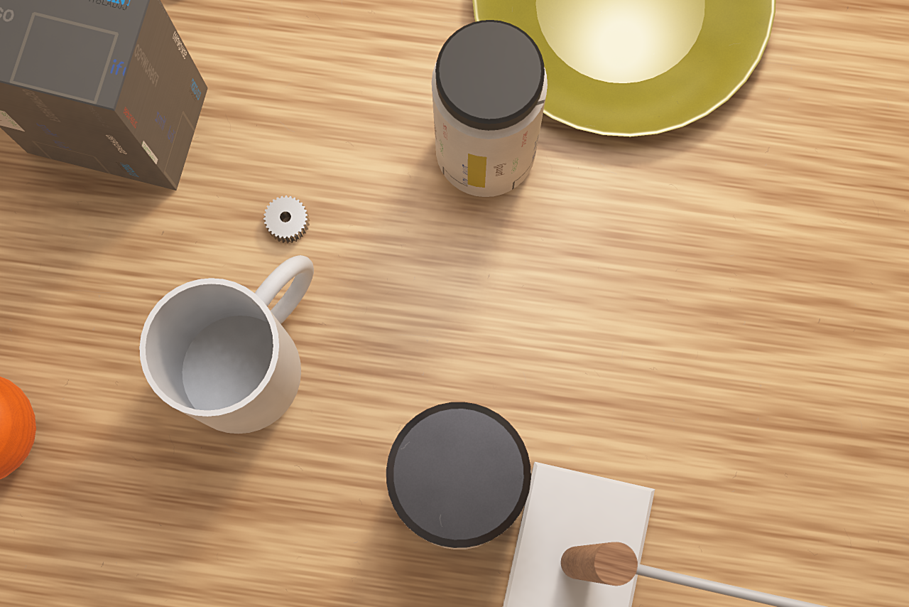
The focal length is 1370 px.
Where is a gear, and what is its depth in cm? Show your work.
Pixel: (285, 211)
Edges: (276, 199), (296, 239)
Size in the image = sqrt((296 - 276)^2 + (239 - 199)^2) = 45 px
Real size: about 2.7 cm
Distance from the camera = focal length * real size / size in the image = 1370 * 2.7 / 45 = 82.2 cm
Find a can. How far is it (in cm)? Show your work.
Pixel: (458, 475)
Edges: (413, 531), (504, 418)
Size in the image = sqrt((504 - 413)^2 + (531 - 418)^2) = 145 px
Real size: about 7.3 cm
Distance from the camera = focal length * real size / size in the image = 1370 * 7.3 / 145 = 69.0 cm
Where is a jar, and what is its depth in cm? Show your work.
Pixel: (488, 106)
Edges: (433, 111), (544, 104)
Size in the image = sqrt((544 - 433)^2 + (111 - 104)^2) = 111 px
Real size: about 5.8 cm
Distance from the camera = focal length * real size / size in the image = 1370 * 5.8 / 111 = 71.6 cm
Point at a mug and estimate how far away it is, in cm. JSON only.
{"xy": [226, 349], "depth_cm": 81.1}
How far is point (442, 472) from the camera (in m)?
0.692
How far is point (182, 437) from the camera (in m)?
0.806
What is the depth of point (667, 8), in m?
0.849
